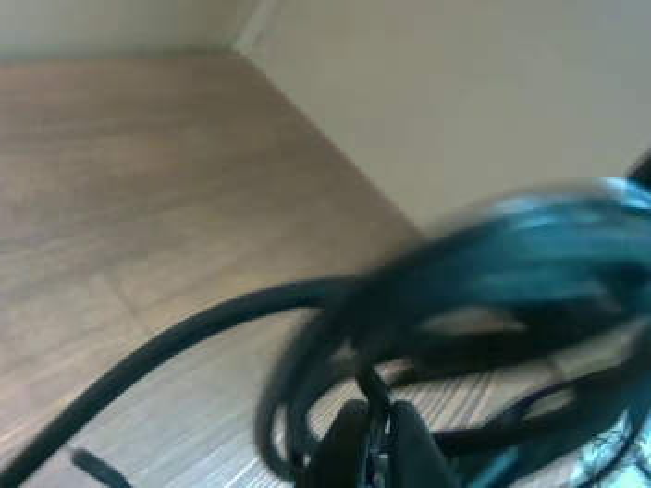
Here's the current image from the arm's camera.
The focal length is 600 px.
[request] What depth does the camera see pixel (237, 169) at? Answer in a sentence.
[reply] Pixel (237, 169) sits about 784 millimetres away.
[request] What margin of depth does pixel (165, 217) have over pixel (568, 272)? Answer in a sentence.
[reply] That's about 562 millimetres.
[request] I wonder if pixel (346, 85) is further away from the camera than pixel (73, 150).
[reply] Yes
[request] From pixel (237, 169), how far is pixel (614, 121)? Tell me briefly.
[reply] Roughly 491 millimetres.
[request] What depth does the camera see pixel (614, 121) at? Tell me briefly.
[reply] Estimated at 732 millimetres.
